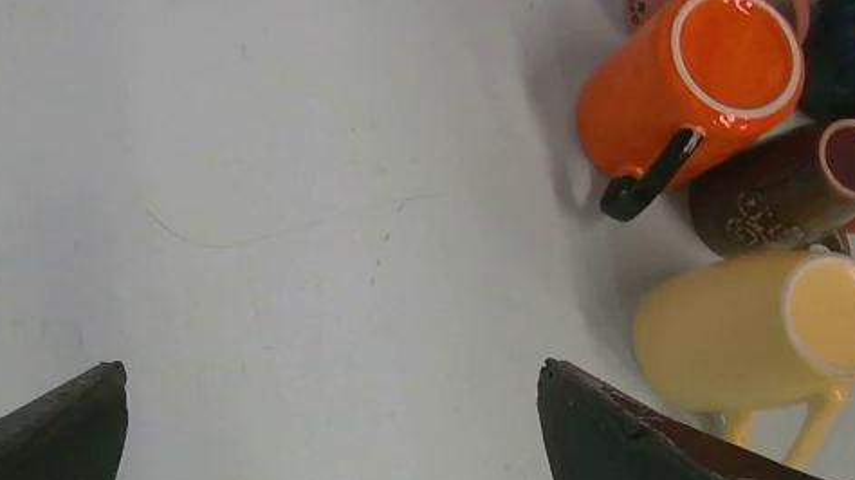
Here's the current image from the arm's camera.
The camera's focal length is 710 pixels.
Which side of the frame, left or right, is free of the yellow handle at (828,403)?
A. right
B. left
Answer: B
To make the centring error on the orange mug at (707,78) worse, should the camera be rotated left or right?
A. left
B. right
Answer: A
